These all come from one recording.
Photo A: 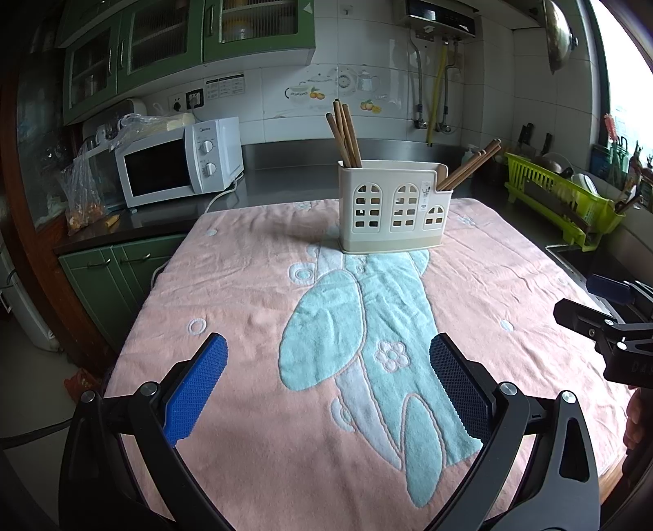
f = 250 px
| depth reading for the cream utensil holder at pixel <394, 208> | 0.380 m |
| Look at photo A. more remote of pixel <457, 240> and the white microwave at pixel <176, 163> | the white microwave at pixel <176, 163> |
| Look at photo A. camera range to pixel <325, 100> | 0.937 m |
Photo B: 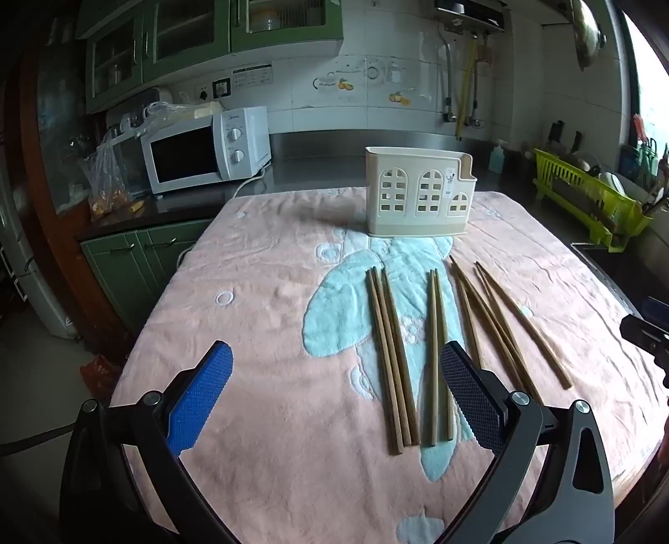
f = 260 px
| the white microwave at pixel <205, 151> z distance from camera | 0.712 m |
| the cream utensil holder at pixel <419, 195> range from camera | 0.393 m |
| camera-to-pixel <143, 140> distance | 0.647 m |
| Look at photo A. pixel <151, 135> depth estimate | 0.603 m |
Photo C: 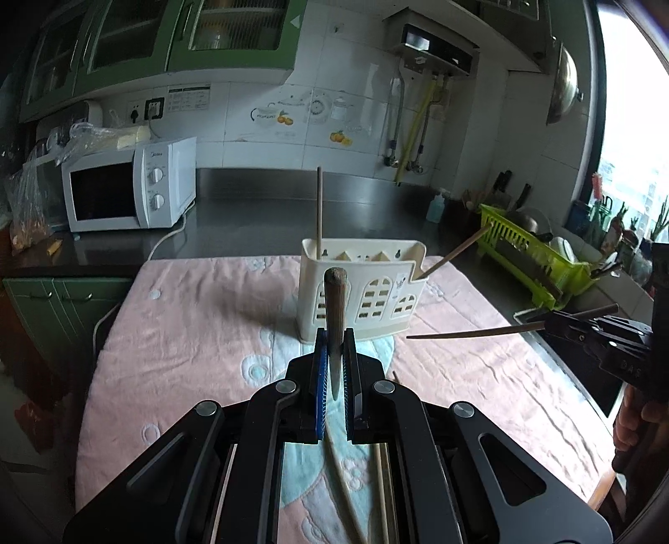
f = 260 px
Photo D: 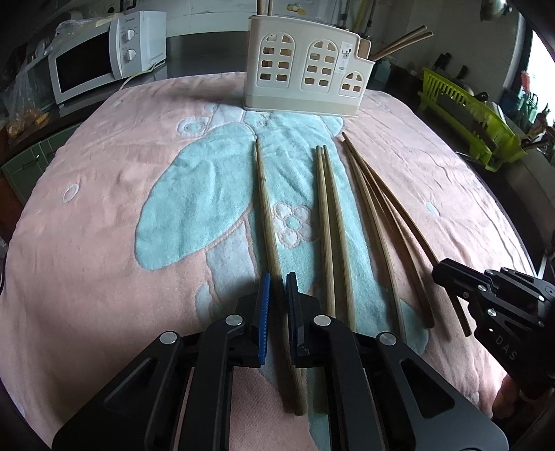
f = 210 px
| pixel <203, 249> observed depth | 0.137 m |
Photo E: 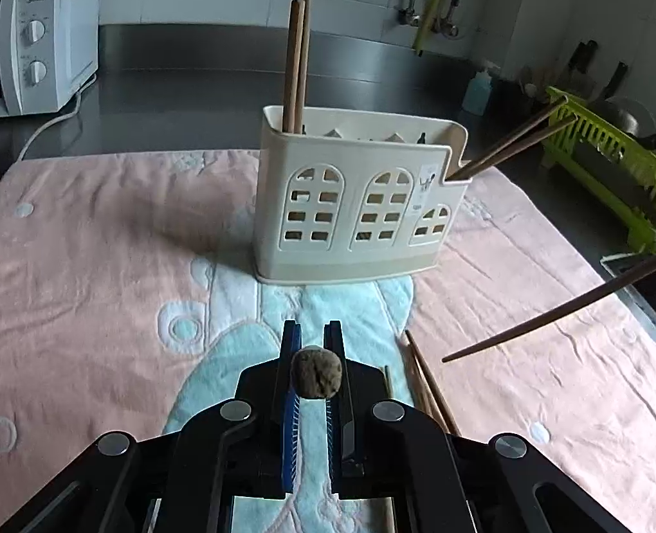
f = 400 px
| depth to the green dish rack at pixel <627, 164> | 0.595 m |
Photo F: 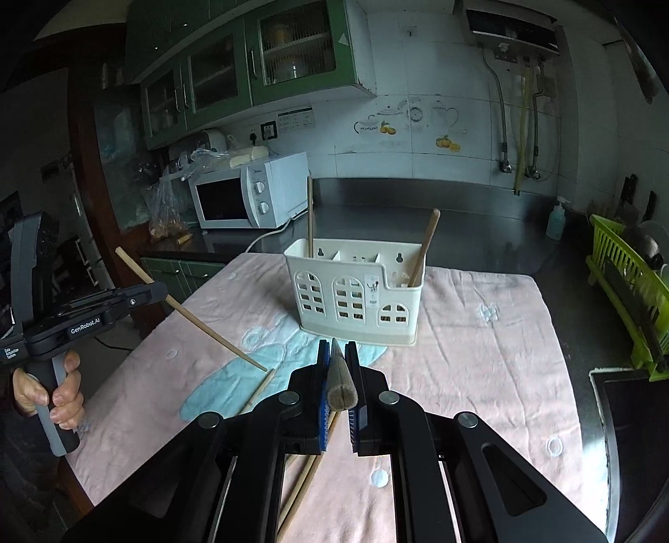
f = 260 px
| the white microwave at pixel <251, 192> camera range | 0.828 m |
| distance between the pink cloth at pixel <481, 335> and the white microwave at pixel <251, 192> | 0.809 m |
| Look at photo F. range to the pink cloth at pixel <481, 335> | 0.370 m |
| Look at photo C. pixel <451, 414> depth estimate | 0.064 m |
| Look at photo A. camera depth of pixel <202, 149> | 0.657 m |
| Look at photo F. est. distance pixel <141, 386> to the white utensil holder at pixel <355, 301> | 0.400 m |
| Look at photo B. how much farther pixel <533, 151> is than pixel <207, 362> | 0.778 m |
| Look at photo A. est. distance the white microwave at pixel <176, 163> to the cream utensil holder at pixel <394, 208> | 0.715 m |
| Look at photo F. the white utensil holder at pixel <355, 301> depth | 0.357 m |
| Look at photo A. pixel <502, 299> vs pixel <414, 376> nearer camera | pixel <414, 376> |
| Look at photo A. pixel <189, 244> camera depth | 0.456 m |
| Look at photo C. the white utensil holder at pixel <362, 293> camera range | 0.347 m |
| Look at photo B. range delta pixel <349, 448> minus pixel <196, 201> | -0.516 m |
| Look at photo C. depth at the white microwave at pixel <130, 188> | 0.519 m |
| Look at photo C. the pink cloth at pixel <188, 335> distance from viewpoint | 0.335 m |
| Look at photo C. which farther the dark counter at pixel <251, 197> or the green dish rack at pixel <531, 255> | the dark counter |
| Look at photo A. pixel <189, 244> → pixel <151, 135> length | 0.516 m |
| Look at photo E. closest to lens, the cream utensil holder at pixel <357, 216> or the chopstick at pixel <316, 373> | the chopstick |
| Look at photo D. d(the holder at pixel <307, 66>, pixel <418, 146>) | 0.228 m |
